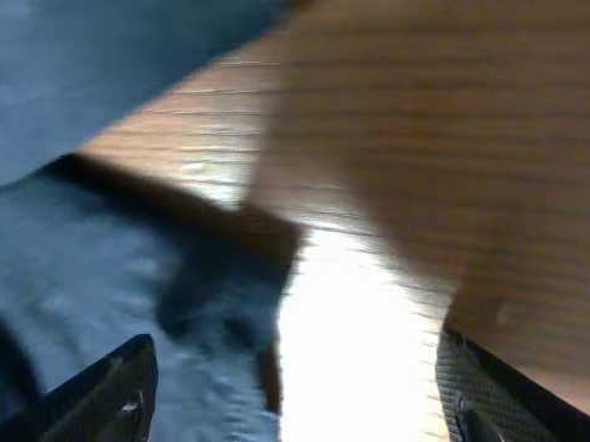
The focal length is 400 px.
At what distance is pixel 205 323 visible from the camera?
105 millimetres

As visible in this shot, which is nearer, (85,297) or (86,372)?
(86,372)

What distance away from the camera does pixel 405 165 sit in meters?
0.081

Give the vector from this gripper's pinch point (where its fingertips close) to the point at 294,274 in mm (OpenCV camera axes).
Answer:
(0, -22, 1)

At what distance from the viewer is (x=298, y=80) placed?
0.081 metres

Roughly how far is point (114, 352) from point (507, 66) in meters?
0.094

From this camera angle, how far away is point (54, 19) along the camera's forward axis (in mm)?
81

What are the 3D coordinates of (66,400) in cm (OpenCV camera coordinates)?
(-3.7, 2.9, 6.4)

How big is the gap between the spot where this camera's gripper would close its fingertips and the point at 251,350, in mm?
16

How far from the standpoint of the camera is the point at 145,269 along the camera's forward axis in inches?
4.01

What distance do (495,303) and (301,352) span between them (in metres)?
0.048

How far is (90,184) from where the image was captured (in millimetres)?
102

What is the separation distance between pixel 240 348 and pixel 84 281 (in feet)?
0.156

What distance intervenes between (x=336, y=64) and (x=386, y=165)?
0.022 m

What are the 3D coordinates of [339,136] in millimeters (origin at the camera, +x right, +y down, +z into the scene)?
(9, -17, 82)

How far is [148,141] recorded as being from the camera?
0.094 m

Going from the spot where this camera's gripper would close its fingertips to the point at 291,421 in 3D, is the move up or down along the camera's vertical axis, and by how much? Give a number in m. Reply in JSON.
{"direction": "down", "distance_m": 0.022}

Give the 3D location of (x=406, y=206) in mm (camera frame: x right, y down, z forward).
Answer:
(24, -3, 84)

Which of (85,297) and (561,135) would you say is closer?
(561,135)

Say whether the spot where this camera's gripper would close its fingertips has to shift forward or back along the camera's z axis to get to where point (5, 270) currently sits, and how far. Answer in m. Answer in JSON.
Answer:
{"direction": "forward", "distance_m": 0.024}

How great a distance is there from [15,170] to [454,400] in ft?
0.396

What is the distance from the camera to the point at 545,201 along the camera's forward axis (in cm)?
7.7

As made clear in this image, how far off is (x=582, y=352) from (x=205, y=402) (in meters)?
0.095

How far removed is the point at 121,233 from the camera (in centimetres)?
10.1

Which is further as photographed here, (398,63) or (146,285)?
(146,285)
